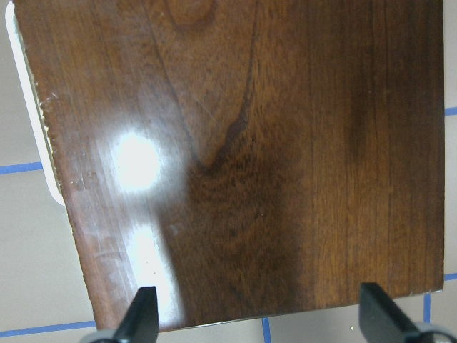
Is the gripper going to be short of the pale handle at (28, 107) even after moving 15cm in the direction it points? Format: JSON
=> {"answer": true}
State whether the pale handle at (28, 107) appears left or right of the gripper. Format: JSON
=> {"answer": "left"}
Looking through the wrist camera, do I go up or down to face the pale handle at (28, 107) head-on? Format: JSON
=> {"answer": "up"}
